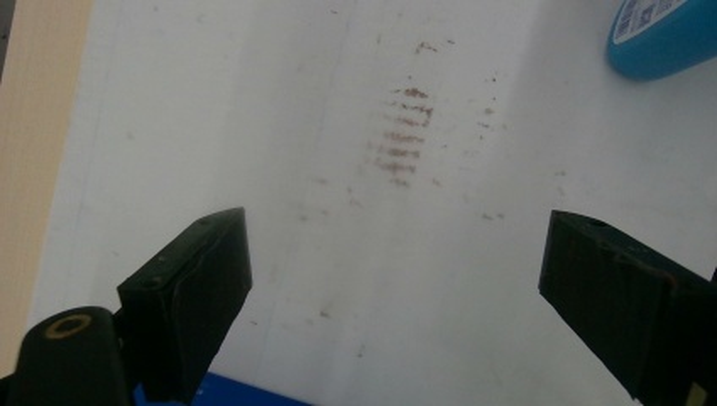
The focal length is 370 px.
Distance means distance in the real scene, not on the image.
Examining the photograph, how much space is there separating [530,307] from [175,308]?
0.267 m

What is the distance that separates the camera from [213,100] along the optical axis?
0.941 feet

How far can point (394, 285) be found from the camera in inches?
11.03

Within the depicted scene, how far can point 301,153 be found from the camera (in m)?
0.281

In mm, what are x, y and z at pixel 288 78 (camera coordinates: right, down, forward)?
(-54, -95, 280)

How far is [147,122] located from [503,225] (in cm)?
28.8

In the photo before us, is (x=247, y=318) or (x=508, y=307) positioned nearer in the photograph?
(x=508, y=307)

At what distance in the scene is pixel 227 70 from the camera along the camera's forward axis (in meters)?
0.284

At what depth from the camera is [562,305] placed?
0.088 m

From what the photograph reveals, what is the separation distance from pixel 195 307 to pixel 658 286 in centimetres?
8.4

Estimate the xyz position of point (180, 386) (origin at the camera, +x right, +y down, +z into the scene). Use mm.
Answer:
(-34, 34, 69)

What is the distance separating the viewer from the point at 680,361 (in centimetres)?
6.2

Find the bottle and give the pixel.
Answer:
(663, 29)

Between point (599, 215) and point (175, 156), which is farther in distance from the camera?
point (175, 156)

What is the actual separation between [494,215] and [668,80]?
149mm

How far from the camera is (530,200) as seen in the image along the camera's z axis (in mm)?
266

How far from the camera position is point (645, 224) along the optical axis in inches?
10.20

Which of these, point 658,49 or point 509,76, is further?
point 509,76
